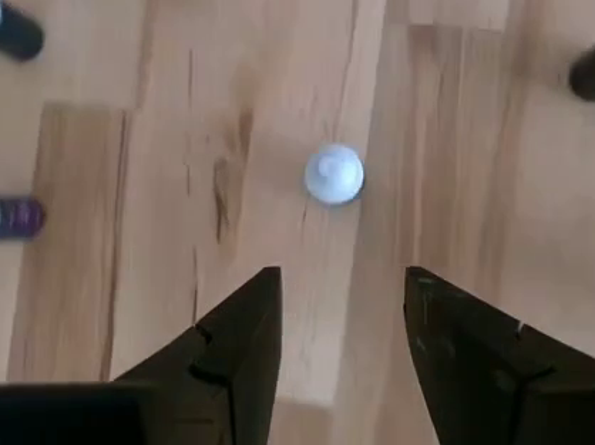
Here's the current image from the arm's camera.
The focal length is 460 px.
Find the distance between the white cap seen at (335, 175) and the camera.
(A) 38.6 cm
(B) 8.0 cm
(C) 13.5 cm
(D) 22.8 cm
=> (C) 13.5 cm
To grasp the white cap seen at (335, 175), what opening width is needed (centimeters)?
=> 1.8 cm
